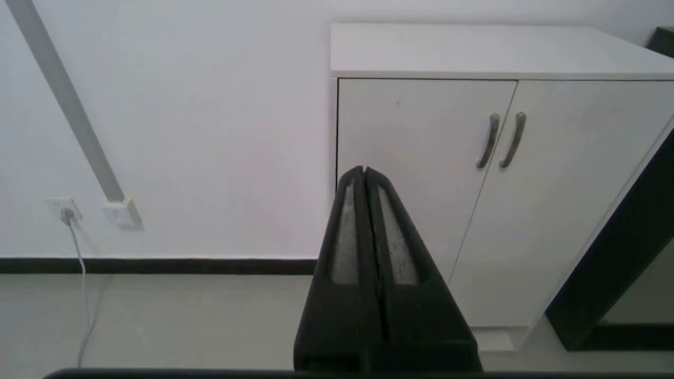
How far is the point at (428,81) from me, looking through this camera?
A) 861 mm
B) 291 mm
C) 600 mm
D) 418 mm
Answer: D) 418 mm
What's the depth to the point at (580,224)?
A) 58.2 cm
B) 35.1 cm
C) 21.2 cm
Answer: A) 58.2 cm
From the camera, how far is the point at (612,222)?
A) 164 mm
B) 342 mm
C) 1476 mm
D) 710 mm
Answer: D) 710 mm
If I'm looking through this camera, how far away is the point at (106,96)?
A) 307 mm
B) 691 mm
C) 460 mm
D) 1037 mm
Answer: B) 691 mm
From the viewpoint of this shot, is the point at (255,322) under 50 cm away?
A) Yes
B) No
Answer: B) No
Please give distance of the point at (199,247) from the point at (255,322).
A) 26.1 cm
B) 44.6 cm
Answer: A) 26.1 cm
